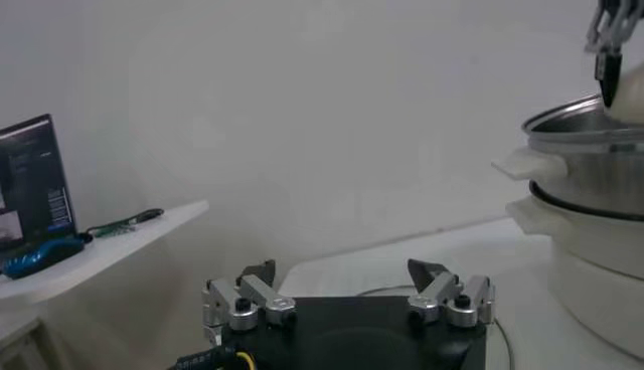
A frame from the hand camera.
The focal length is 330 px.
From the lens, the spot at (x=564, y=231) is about 0.32 m away.
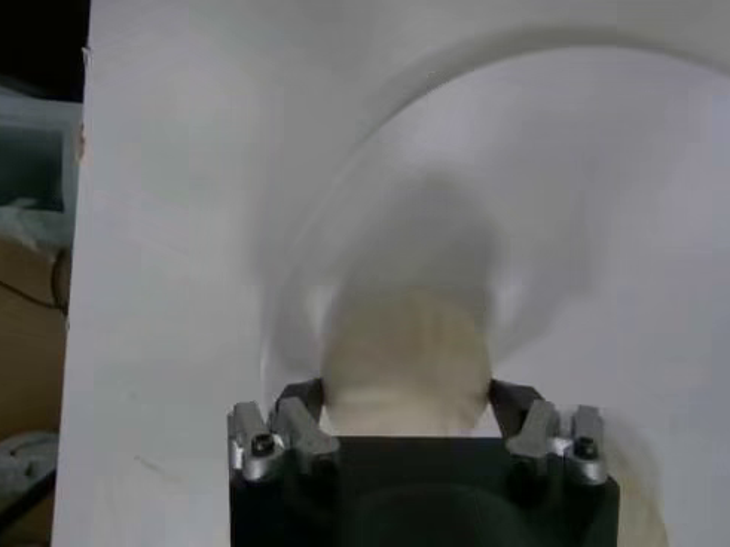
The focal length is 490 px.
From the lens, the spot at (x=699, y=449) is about 0.25 m away.
